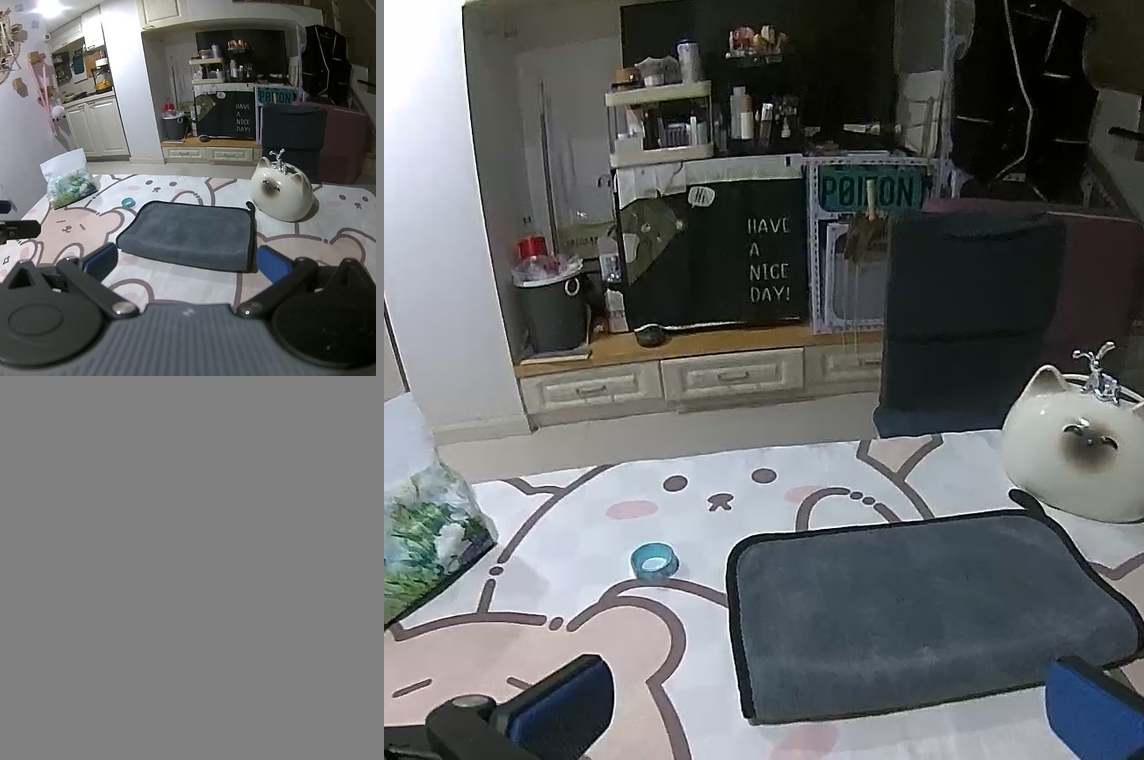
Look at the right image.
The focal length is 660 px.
Question: From the towel at (925, 609), how far is the cat figurine at (1092, 452)?
Answer: approx. 0.22 meters

Question: Taking depth into account, what's the distance between the point at (969, 224) and the point at (901, 193)?
Answer: approx. 0.86 meters

Question: Tell me the distance from the viewpoint to the cat figurine at (1092, 452).
Answer: approx. 0.54 meters

